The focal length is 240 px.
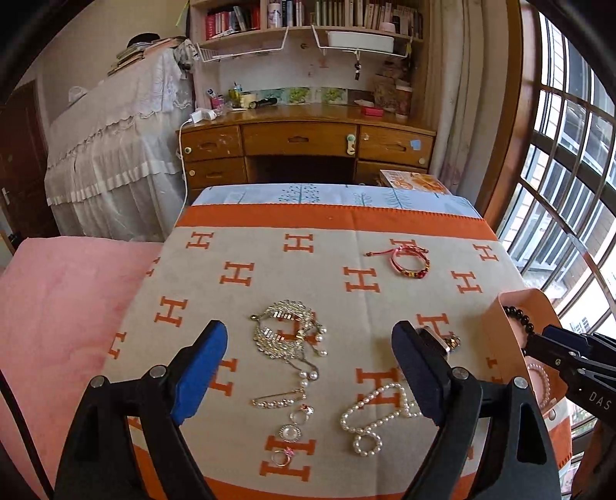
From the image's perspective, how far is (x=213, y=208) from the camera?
1.500ft

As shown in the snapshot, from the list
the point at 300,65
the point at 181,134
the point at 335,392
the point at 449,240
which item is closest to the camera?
the point at 335,392

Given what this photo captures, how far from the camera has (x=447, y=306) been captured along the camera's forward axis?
0.912 feet

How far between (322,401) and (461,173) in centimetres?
106.7

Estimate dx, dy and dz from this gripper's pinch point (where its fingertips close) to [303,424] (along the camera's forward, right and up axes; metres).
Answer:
(0.058, -0.003, -0.122)

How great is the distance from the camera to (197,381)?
3.00 inches

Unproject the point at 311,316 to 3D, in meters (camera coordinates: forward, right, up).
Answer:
(0.277, 0.006, -0.066)

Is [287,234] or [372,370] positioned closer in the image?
[372,370]

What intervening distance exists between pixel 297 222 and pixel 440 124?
83.1 centimetres

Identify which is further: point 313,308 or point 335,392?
point 313,308

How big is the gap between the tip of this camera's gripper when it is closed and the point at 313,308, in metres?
0.16

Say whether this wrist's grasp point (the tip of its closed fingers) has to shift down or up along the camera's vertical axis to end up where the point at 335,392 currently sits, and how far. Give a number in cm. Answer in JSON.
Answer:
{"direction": "down", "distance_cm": 9.8}

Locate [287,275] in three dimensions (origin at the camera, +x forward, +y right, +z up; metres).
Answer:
(0.325, -0.026, -0.019)

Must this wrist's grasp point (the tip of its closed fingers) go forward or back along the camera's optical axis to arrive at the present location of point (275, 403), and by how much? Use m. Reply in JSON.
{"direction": "forward", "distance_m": 0.072}

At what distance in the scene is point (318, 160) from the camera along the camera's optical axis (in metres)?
1.00

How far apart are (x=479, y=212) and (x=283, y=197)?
31.20 inches

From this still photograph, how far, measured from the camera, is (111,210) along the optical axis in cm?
105.4

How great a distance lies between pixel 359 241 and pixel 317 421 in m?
0.27

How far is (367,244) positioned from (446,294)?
0.15m

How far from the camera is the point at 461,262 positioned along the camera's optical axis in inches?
13.22

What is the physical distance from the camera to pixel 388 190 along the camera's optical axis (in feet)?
1.66

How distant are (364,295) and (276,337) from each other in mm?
124

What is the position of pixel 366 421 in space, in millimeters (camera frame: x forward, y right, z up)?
(186, 59, -156)

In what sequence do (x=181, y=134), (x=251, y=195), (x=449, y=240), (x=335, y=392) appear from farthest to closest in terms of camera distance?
1. (x=181, y=134)
2. (x=251, y=195)
3. (x=449, y=240)
4. (x=335, y=392)

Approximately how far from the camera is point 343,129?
0.85 meters

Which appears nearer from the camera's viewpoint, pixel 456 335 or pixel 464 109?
pixel 456 335

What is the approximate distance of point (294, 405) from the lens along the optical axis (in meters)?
0.20
